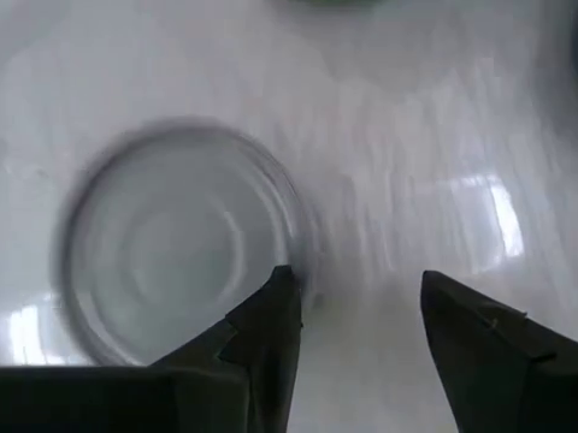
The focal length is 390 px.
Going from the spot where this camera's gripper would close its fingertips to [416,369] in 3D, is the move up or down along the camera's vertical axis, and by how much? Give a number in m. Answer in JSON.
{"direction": "down", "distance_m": 0.035}

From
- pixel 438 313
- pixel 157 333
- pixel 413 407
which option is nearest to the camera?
pixel 438 313

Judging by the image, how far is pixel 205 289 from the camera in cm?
15.7

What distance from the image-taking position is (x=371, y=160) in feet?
0.483

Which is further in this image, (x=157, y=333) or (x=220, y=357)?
(x=157, y=333)

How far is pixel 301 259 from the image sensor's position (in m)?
0.149

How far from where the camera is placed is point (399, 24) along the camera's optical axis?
0.150 metres

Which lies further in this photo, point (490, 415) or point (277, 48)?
point (277, 48)

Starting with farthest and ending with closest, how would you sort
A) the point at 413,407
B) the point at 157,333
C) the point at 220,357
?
the point at 157,333, the point at 413,407, the point at 220,357

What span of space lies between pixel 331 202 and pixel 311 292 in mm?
35

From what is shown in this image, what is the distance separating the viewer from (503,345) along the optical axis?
0.062 m

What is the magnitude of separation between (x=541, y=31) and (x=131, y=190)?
17.3cm

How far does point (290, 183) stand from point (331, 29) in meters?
0.065

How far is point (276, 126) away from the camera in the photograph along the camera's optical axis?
0.522ft

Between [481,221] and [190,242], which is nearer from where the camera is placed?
[481,221]

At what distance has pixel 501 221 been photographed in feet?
0.434

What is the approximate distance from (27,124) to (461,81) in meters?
0.193

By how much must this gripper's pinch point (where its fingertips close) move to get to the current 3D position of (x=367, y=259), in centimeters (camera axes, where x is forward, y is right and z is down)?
(3.6, 0.8, -0.3)

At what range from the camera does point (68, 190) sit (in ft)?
0.597

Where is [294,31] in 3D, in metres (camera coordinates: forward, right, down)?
(0.162, 0.003, -0.076)

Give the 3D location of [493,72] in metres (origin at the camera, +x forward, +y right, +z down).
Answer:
(0.139, 0.076, -0.054)

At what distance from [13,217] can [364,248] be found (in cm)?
15.9

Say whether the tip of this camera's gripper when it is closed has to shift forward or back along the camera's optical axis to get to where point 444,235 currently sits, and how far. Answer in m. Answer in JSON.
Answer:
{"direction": "forward", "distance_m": 0.029}

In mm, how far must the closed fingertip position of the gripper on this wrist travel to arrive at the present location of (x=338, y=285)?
38

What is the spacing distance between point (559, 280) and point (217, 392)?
0.127 metres

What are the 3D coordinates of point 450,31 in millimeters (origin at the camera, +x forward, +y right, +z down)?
(144, 62, -71)

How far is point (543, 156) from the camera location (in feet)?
0.429
